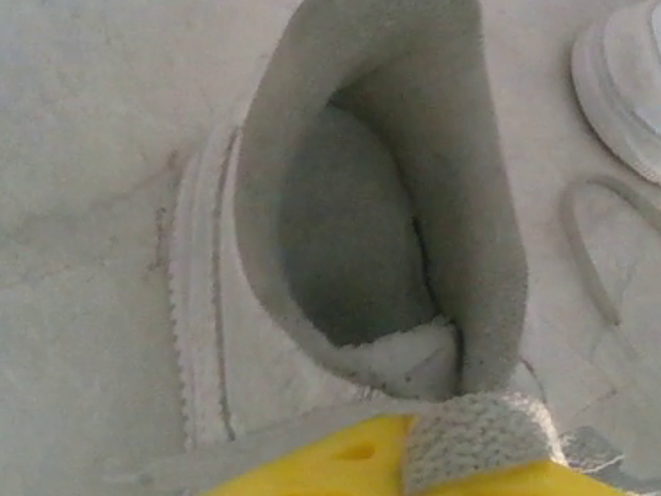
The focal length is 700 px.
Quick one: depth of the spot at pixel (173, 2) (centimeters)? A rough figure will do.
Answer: approximately 26 centimeters
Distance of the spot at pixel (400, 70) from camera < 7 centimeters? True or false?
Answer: false
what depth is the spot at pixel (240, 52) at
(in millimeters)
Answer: approximately 266 millimeters
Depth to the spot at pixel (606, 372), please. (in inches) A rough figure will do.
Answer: approximately 12 inches
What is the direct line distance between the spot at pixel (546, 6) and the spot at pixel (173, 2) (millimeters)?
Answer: approximately 198 millimeters
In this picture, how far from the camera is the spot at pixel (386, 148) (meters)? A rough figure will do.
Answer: approximately 0.17 meters
